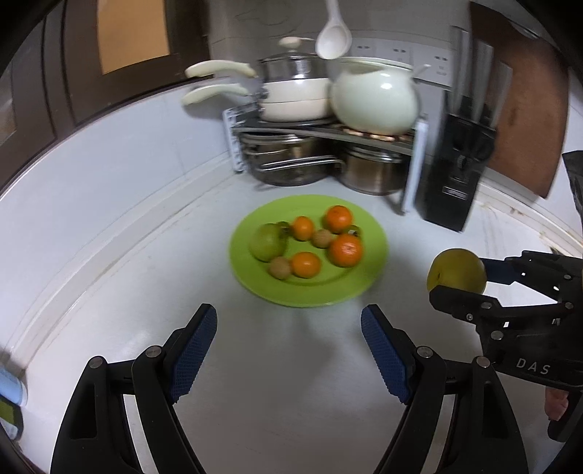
1. Suppose a straight sweep across the picture passes the yellow-green fruit seen at (458, 269) and then the green apple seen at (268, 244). Does it end on the right or left side?
Left.
2. If a laser dot intended for the yellow-green fruit seen at (458, 269) fell on the green apple, would the dot be off to the right or left of where it should be?
Left.
3. With view-space z negative in front of the camera, would the yellow-green fruit seen at (458, 269) or the small pale brown fruit seen at (280, 269) have a z of smaller magnitude? Answer the yellow-green fruit seen at (458, 269) or the small pale brown fruit seen at (280, 269).
The yellow-green fruit.
